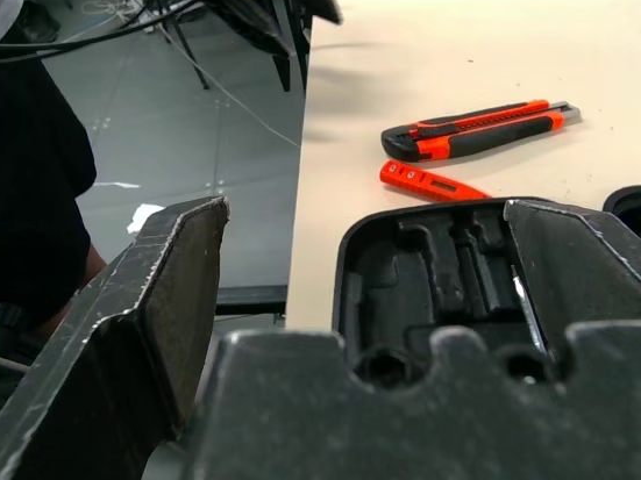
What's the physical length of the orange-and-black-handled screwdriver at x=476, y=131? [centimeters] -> 15.2 centimeters.
